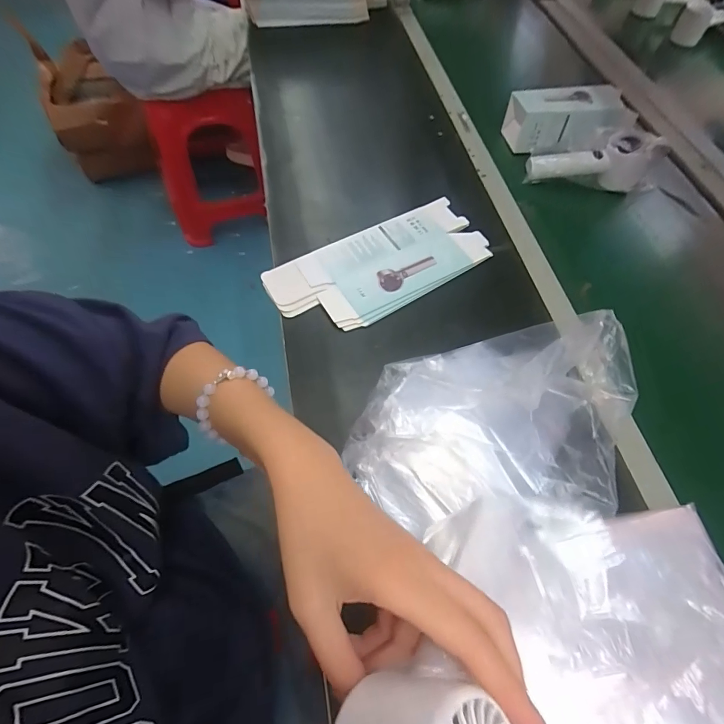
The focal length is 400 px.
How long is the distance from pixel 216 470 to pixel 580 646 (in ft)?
1.422

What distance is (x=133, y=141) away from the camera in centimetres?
140.4

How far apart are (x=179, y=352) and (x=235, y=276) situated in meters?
1.166

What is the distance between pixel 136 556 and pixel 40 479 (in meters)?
0.107

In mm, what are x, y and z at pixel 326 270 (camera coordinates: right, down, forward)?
(-40, -106, 490)

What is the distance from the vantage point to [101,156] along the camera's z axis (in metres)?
1.452

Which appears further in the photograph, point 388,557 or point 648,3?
point 648,3

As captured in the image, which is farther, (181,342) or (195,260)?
(195,260)

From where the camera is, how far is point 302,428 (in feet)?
0.844

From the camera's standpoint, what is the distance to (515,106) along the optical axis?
60.2 centimetres

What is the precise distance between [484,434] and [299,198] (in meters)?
0.403

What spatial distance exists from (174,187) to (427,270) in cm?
113.3

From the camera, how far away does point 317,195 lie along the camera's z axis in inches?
22.30

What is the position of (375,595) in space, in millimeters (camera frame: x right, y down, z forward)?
(7, 104, 169)

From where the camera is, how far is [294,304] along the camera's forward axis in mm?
470

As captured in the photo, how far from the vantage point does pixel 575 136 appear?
1.915 feet

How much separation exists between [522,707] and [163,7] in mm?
1338

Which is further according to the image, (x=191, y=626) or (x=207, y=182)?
(x=207, y=182)

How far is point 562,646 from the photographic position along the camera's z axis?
26.3cm

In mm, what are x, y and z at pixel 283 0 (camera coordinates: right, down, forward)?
(-132, -623, 752)

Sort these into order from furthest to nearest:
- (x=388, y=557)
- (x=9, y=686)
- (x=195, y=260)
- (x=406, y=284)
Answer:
1. (x=195, y=260)
2. (x=406, y=284)
3. (x=9, y=686)
4. (x=388, y=557)

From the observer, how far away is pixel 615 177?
566 mm

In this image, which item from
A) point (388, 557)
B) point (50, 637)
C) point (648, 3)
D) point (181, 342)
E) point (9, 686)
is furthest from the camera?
point (648, 3)
